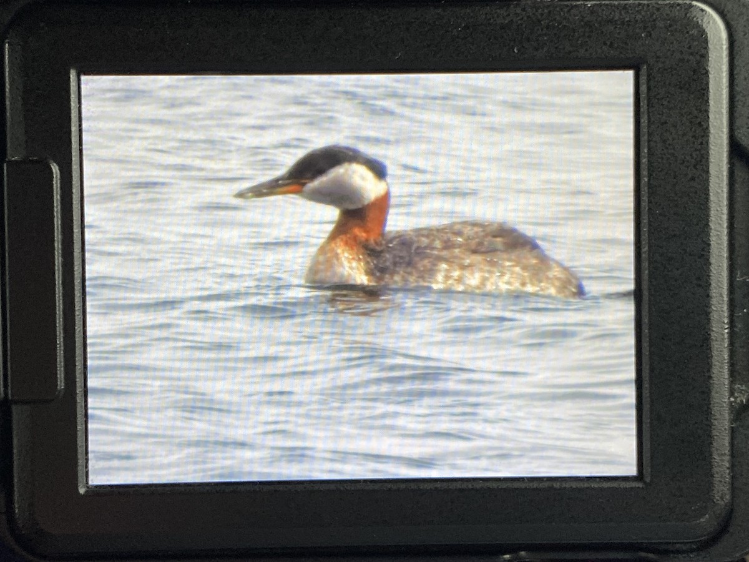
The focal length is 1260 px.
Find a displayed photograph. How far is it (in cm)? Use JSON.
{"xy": [361, 276], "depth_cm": 14.1}
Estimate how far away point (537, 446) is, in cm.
13.9
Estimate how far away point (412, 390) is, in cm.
13.9
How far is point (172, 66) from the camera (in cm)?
13.8
